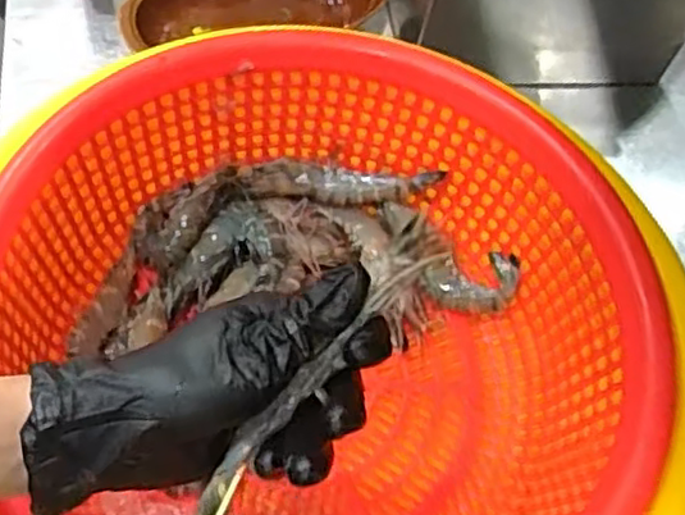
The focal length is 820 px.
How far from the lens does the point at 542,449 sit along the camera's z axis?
1.718 feet

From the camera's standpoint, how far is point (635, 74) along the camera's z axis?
0.746m

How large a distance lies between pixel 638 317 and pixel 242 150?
0.286m

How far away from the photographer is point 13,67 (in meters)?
0.677

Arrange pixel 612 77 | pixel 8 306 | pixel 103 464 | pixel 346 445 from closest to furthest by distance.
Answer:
pixel 103 464, pixel 8 306, pixel 346 445, pixel 612 77

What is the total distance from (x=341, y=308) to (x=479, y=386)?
26.6 centimetres

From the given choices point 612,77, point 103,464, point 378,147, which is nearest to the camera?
point 103,464

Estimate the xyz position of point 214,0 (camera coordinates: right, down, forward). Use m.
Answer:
(-0.118, -0.238, 0.745)

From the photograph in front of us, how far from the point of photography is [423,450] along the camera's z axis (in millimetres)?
542

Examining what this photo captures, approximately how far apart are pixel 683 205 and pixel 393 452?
1.090 feet

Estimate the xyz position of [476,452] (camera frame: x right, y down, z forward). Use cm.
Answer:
(8.4, 12.5, 54.4)

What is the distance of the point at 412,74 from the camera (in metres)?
0.548

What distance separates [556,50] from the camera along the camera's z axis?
718 mm

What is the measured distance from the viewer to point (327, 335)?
1.075 ft

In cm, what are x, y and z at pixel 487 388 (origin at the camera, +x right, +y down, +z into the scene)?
(9.5, 8.8, 56.8)

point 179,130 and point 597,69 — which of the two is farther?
point 597,69

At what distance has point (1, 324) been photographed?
0.454 meters

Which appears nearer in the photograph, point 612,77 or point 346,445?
point 346,445

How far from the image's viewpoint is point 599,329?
0.503 meters

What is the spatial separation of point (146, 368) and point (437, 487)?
273 mm

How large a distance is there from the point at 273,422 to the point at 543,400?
26.1 centimetres

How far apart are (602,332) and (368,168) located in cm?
20.3

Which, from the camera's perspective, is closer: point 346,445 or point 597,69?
point 346,445
